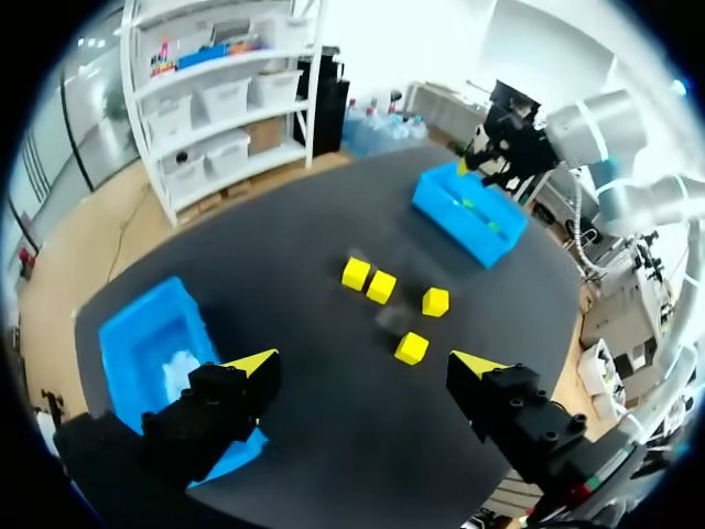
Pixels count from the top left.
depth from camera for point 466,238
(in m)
~0.419 metres

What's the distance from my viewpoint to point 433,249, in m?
~0.418 metres

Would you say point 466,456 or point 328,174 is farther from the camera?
Point 328,174

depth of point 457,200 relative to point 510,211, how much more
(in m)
~0.070 metres

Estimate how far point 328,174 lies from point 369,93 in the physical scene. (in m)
~1.975 metres

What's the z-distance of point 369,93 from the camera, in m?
~1.776 metres

